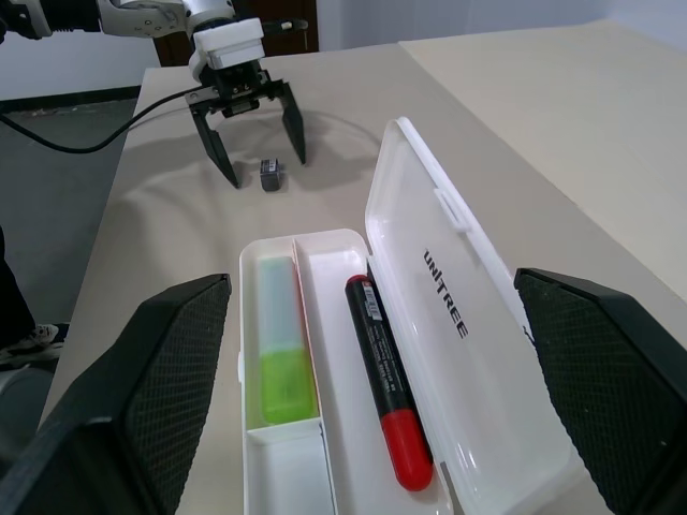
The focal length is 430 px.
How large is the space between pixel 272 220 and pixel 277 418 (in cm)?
16.5

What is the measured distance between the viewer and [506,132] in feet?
1.44

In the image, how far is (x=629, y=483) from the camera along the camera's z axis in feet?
0.21

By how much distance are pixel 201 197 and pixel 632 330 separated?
33.4 cm

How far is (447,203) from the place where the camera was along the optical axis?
0.570 feet

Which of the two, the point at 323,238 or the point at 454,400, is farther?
the point at 323,238

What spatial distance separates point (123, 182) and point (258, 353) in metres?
0.23

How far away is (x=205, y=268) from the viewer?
0.951 ft

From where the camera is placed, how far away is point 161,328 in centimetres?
6.7

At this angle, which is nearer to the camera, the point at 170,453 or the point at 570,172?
the point at 170,453

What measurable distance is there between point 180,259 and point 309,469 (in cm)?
17.0

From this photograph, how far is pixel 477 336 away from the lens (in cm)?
17.3

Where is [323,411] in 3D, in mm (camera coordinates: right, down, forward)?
(-7, 78, 216)

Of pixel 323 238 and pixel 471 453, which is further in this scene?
pixel 323 238

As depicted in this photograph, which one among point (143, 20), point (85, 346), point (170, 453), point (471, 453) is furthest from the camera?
point (143, 20)

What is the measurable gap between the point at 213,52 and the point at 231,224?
128mm

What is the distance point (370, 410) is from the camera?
0.21m

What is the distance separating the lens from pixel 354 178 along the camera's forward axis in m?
0.37

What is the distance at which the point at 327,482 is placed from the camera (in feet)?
0.63

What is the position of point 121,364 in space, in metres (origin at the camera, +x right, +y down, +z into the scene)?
(-0.031, 0.015, 0.060)

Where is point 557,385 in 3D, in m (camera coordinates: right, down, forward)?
(0.044, 0.026, 0.084)

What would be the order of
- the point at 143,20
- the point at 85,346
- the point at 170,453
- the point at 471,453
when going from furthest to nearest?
the point at 143,20
the point at 85,346
the point at 471,453
the point at 170,453

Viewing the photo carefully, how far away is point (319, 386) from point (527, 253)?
18.4cm
